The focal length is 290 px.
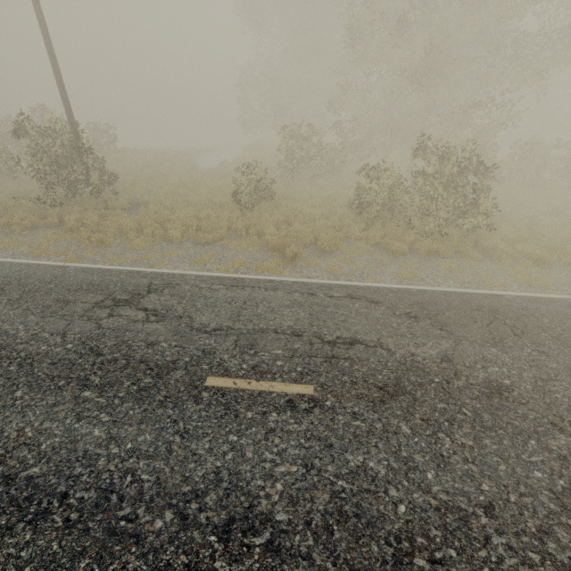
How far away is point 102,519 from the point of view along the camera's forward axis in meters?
3.14

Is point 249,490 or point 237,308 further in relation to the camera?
point 237,308

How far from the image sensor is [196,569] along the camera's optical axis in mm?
2836

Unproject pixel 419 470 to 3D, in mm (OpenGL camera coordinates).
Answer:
(1709, -2356, -3633)

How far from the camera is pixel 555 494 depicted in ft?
11.3

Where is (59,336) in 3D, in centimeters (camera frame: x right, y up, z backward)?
(-434, -98, -547)

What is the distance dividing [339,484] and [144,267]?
7414 millimetres

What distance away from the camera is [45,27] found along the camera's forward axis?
10352 millimetres

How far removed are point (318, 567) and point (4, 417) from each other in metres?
4.61

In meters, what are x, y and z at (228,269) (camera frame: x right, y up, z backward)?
(-1.64, 0.45, -8.24)

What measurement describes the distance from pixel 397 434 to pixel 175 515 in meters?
2.96

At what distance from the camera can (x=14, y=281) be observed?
23.5 feet

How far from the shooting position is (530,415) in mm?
4324

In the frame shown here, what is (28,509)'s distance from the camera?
3197mm

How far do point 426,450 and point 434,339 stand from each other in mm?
2439

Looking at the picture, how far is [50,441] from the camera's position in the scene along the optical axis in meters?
3.82

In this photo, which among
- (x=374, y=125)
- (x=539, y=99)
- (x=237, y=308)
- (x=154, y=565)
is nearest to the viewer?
(x=154, y=565)

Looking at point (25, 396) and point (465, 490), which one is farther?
point (25, 396)

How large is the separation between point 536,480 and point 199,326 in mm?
5629

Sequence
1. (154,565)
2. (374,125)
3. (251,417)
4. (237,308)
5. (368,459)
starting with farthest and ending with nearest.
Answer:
(374,125) > (237,308) > (251,417) > (368,459) > (154,565)

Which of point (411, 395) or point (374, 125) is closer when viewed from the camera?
point (411, 395)

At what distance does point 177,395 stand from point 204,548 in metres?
1.98

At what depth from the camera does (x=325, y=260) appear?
9070 millimetres
